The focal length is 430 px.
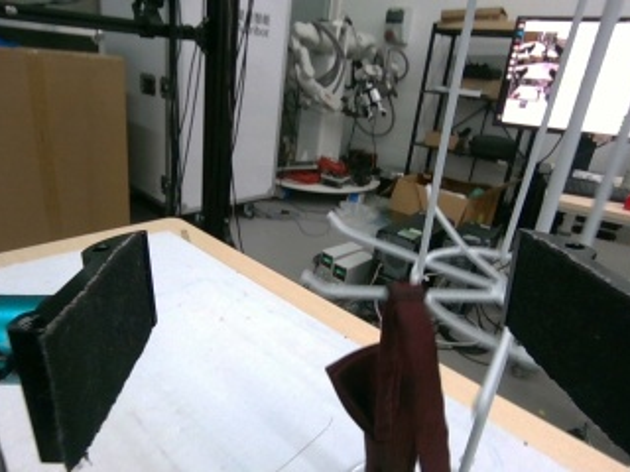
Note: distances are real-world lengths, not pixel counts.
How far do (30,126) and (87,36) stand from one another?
59.4 centimetres

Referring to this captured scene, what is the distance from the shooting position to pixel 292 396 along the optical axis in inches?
16.07

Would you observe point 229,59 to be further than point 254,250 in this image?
No

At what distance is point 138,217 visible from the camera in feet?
7.809

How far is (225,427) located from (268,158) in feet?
8.267

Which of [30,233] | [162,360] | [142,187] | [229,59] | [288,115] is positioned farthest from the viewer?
[288,115]

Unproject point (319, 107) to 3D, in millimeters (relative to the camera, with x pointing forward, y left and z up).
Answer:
(3016, -29, 906)

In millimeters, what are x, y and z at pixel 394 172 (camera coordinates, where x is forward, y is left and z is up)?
(3631, -656, 534)

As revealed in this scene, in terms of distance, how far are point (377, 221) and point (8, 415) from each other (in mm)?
2543

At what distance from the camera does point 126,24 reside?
1214 mm

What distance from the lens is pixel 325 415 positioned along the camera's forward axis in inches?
15.35

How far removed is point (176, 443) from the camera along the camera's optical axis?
34.1cm

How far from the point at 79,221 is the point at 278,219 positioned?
3.932 feet

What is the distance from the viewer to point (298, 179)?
3132 mm

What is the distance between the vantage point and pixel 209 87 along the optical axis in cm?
145.4

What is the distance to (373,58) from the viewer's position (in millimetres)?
3325

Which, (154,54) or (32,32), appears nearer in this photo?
(32,32)

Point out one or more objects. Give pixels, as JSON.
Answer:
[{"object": "cloth", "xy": [402, 392]}, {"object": "rack", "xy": [445, 266]}]
